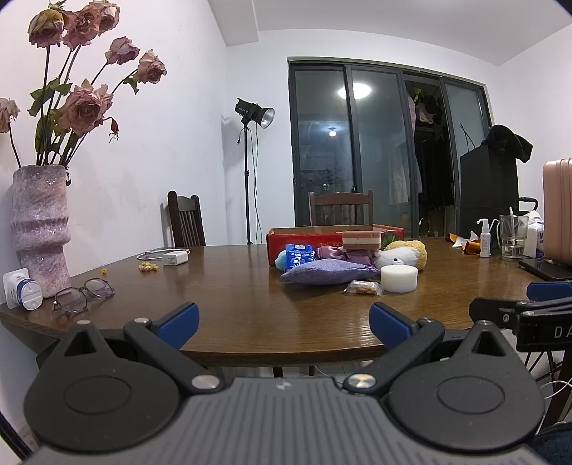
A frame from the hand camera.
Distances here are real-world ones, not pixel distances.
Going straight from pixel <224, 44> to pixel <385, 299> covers 2.71 m.
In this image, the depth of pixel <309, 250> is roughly 0.52 m.
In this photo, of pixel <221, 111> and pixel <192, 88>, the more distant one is pixel <221, 111>.
